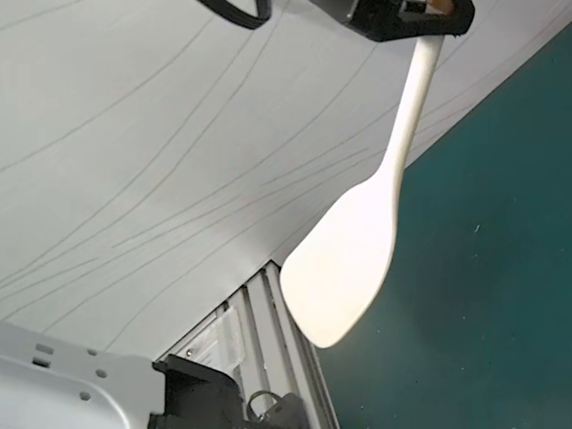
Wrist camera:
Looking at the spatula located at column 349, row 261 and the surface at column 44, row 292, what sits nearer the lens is the spatula located at column 349, row 261.
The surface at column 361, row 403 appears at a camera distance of 478 mm.
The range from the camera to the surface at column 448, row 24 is 299 mm.
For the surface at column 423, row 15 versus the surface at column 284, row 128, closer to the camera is the surface at column 423, row 15.
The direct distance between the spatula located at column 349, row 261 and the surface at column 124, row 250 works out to 357 mm.
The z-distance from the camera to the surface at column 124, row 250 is 688 mm.
